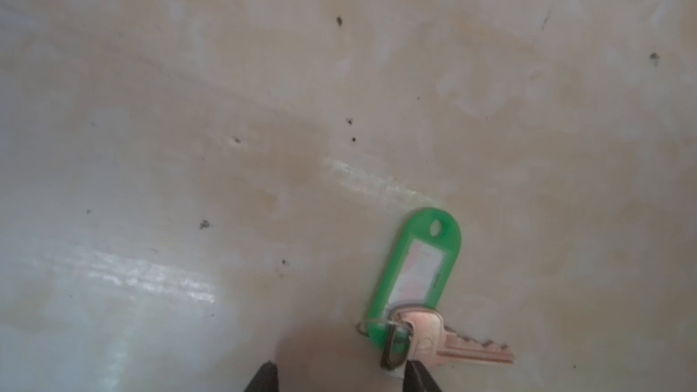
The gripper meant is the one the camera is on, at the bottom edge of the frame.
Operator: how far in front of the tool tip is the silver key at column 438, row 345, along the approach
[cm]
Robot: 1.2 cm
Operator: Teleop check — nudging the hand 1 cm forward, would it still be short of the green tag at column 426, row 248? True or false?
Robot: True
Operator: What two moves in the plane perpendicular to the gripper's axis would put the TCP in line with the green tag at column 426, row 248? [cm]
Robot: Right: 3.1 cm and up: 2.9 cm
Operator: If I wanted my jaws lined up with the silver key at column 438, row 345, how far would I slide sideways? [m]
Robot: Right: 0.036 m
